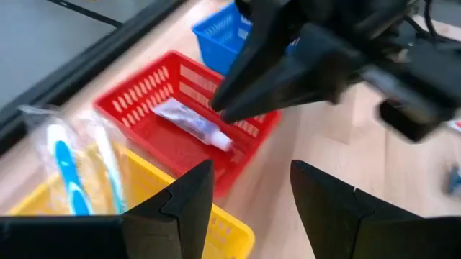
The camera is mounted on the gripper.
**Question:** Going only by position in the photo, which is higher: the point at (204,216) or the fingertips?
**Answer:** The fingertips.

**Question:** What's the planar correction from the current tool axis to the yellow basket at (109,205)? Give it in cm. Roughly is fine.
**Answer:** Left by 10 cm / down by 6 cm.

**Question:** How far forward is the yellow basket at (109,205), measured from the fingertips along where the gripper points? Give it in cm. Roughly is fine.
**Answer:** 5 cm.

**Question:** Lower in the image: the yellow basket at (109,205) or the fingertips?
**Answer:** The yellow basket at (109,205).

